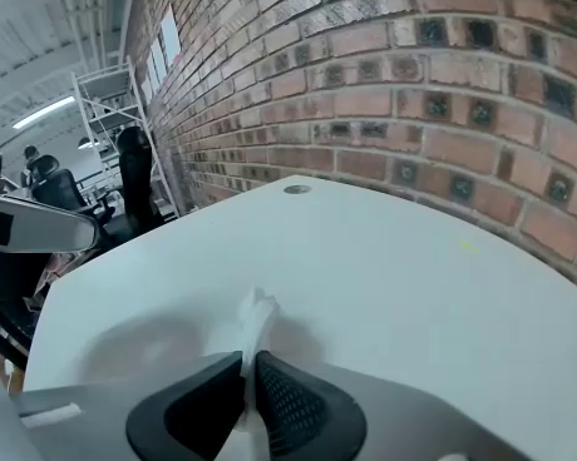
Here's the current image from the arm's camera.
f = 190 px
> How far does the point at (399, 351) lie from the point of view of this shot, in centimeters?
approx. 11.1 centimeters
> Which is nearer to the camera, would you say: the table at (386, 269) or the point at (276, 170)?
the table at (386, 269)
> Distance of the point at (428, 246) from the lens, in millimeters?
approx. 217 millimeters
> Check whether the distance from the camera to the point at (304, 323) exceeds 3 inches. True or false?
true
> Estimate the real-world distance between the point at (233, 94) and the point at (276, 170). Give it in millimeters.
approx. 307 millimeters
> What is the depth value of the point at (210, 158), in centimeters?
approx. 87.1 centimeters
